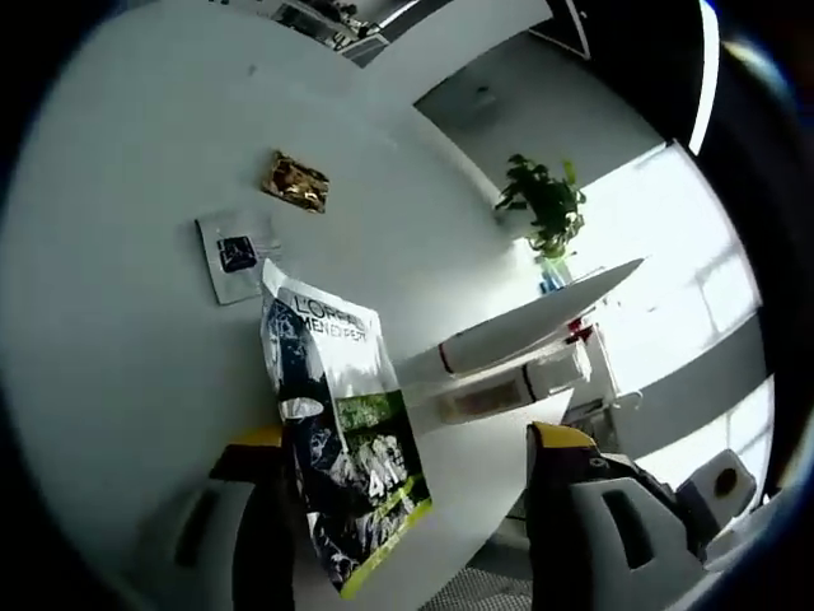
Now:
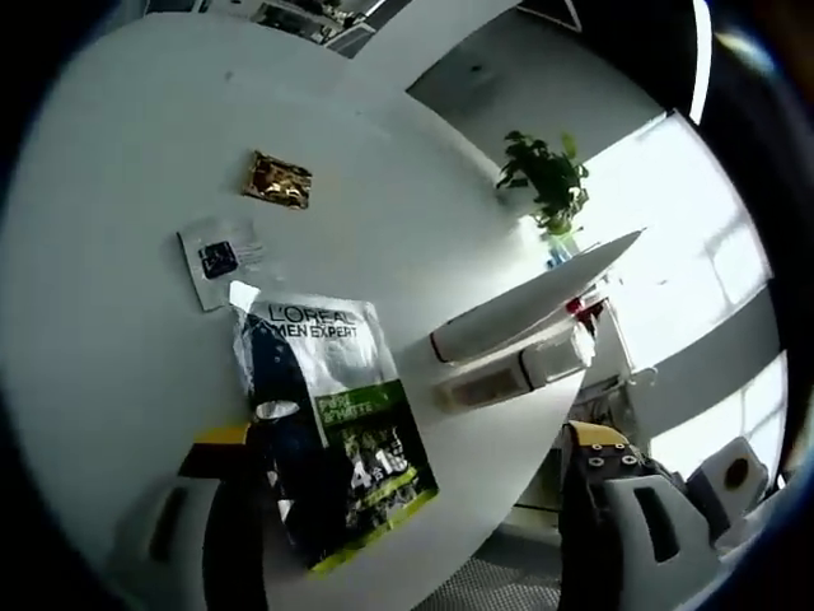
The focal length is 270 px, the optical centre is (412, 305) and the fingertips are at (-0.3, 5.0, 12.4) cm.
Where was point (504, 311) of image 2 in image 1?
[511, 326]
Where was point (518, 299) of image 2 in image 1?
[524, 316]
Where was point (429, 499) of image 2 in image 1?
[425, 510]
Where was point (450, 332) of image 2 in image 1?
[459, 344]
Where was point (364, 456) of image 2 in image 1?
[375, 464]
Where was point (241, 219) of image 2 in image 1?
[260, 214]
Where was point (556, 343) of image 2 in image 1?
[557, 358]
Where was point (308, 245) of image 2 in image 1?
[324, 248]
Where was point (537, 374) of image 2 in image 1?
[540, 387]
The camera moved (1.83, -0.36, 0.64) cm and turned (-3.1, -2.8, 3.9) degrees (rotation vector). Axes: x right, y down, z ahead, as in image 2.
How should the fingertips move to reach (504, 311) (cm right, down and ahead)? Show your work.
In image 1: (511, 326)
Lens distortion: too large to triangulate
Depth by eye ≈ 15.4 cm
Right of the camera ≈ 5.5 cm
Down from the camera ≈ 0.4 cm
From the fingertips = (right, down, depth) − fingertips = (5.5, 0.4, 15.4) − (-0.3, 5.0, 12.4) = (5.8, -4.6, 3.0) cm
Between the fingers? no
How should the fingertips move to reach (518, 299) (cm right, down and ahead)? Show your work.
In image 1: (524, 316)
Lens distortion: too large to triangulate
Depth by eye ≈ 14.7 cm
Right of the camera ≈ 6.1 cm
Down from the camera ≈ -0.3 cm
From the fingertips = (right, down, depth) − fingertips = (6.1, -0.3, 14.7) − (-0.3, 5.0, 12.4) = (6.4, -5.3, 2.3) cm
Between the fingers? no
